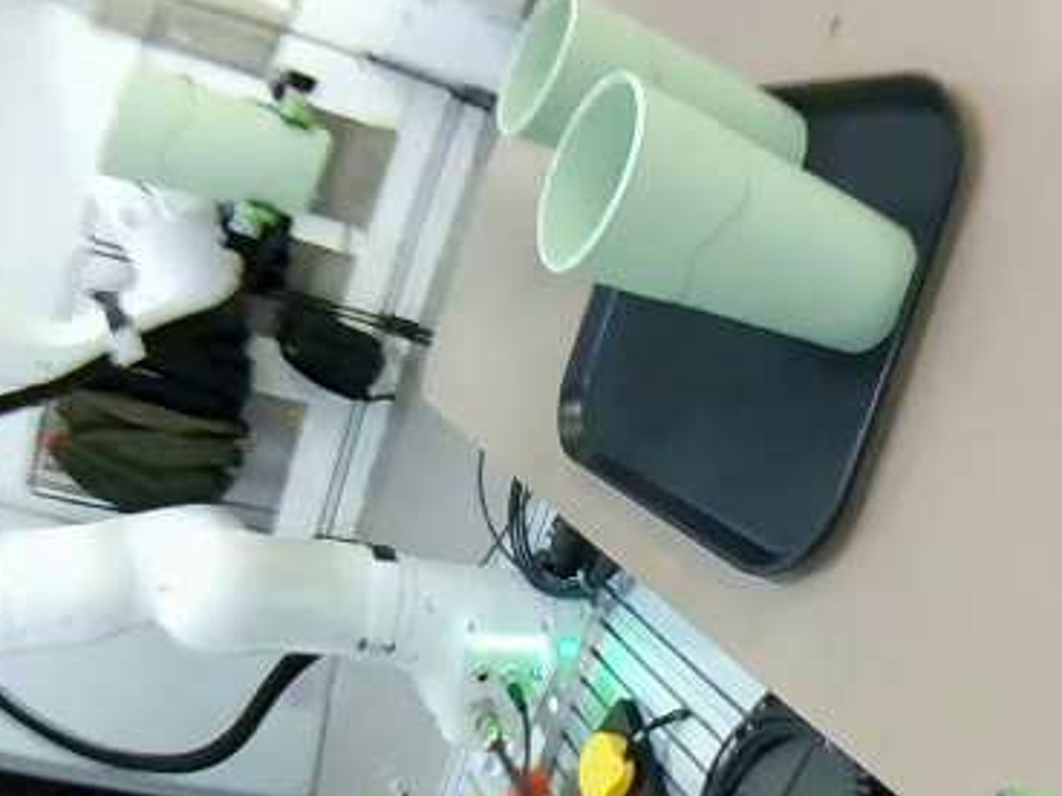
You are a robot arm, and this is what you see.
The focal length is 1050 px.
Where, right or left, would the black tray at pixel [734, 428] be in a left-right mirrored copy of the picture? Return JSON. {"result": "left"}
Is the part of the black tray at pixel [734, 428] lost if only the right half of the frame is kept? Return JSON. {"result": "no"}
